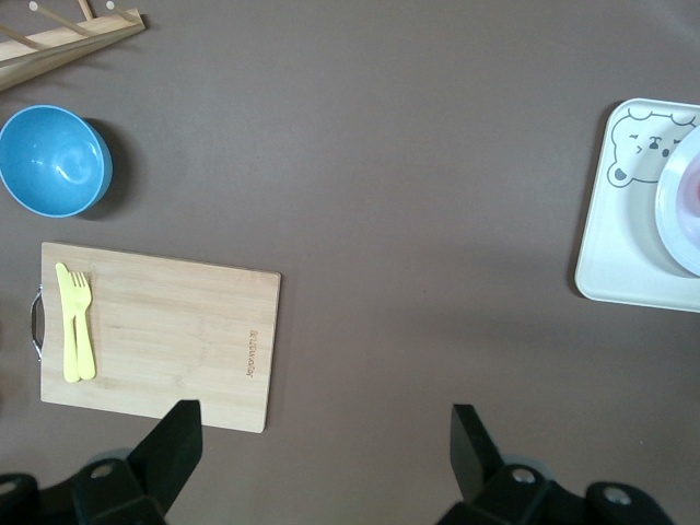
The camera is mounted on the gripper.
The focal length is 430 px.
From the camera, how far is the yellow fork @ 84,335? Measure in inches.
about 23.3 inches
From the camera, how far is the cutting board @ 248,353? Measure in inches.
about 23.6 inches
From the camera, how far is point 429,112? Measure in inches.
about 21.8 inches
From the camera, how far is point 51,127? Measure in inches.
about 21.0 inches
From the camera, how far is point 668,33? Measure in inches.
about 21.1 inches
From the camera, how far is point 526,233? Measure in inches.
about 22.8 inches
